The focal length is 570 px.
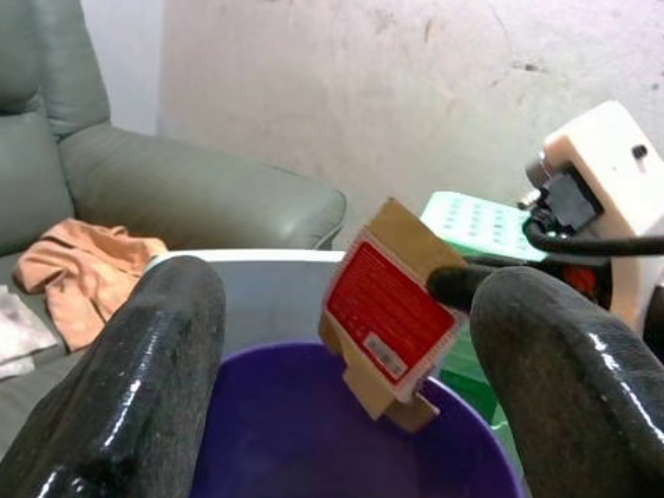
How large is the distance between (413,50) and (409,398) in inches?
38.71

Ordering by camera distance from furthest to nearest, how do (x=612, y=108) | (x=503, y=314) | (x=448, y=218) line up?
(x=448, y=218)
(x=612, y=108)
(x=503, y=314)

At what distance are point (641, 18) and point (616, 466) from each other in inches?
44.42

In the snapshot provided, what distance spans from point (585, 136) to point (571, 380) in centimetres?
16.3

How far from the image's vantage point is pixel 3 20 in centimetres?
94.5

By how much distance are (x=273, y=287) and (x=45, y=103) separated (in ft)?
2.39

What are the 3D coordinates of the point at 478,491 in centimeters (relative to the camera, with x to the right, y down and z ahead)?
(12.4, 20.6, 48.5)

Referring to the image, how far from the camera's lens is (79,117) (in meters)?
1.11

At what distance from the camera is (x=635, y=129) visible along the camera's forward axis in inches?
8.95

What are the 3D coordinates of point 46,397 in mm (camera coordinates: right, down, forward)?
(-34, 18, 66)

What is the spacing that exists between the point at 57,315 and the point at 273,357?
1.391ft

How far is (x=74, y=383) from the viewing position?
2.52 inches

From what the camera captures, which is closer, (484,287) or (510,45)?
(484,287)

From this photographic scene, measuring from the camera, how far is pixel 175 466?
72 millimetres

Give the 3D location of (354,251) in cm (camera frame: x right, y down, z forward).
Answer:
(1.4, 0.2, 37.3)

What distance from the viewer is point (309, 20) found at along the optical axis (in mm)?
1311

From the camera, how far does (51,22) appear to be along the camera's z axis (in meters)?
1.07

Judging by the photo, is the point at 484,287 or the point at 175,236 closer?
the point at 484,287

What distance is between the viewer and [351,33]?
4.154 ft

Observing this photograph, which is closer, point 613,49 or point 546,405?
point 546,405

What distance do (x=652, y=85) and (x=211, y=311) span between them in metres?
1.12

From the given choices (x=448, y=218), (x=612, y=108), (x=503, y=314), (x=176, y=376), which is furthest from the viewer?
(x=448, y=218)

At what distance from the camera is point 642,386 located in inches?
2.59
